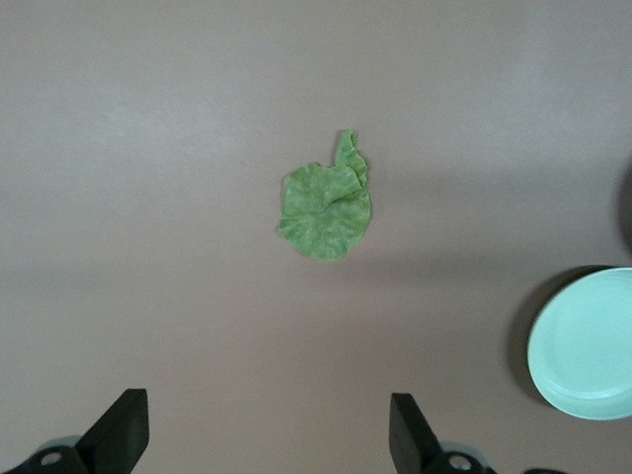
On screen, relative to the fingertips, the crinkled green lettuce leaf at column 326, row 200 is higher.
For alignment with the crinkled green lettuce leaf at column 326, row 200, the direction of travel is right.
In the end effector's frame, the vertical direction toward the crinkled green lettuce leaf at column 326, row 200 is up.
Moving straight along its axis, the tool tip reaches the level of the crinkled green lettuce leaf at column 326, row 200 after 34.6 centimeters.
